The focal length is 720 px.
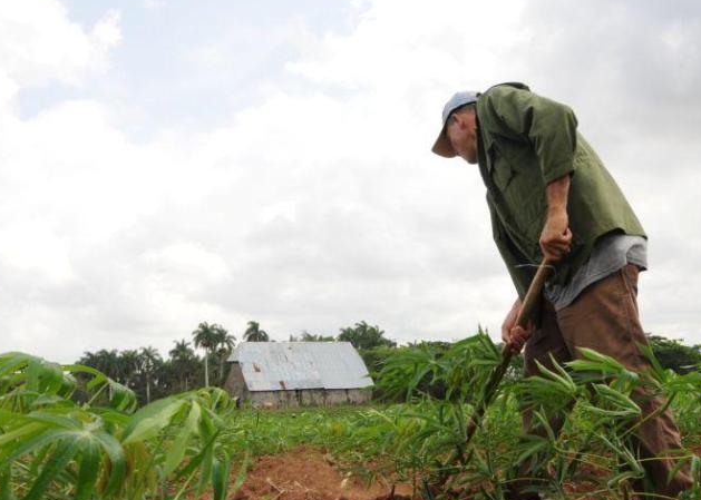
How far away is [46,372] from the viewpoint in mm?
1393

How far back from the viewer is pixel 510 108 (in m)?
2.70

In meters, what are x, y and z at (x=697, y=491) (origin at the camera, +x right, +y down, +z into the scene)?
(0.84, 0.58, 1.72)

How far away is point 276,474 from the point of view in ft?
13.3

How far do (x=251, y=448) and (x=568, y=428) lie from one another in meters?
3.18

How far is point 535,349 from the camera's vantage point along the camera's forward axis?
2844 millimetres

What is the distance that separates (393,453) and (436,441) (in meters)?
0.37

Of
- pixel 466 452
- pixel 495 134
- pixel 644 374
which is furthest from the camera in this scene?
pixel 495 134

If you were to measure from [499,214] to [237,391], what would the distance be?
37.4 m

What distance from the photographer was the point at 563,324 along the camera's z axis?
261 cm

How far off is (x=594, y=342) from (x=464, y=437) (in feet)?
1.98

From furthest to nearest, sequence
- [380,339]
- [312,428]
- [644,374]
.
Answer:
[380,339], [312,428], [644,374]

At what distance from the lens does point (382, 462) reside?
3004 mm

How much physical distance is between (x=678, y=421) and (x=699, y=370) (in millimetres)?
1874

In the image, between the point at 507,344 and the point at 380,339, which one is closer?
the point at 507,344

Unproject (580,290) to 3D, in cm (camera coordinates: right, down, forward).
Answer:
(81, 14, 253)

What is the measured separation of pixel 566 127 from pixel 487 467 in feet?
3.98

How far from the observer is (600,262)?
2523 millimetres

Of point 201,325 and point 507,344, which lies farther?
point 201,325

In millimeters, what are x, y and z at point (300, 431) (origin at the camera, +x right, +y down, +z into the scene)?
(-394, 1437, 5749)

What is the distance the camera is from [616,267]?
8.17 ft

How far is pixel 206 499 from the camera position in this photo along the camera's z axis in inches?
129
